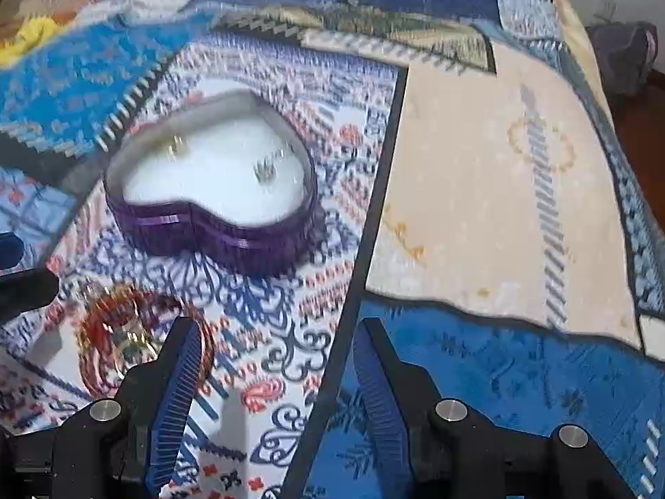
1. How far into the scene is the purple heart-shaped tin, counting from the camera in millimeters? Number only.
181
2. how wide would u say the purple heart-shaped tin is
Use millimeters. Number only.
95
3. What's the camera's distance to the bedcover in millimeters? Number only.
219
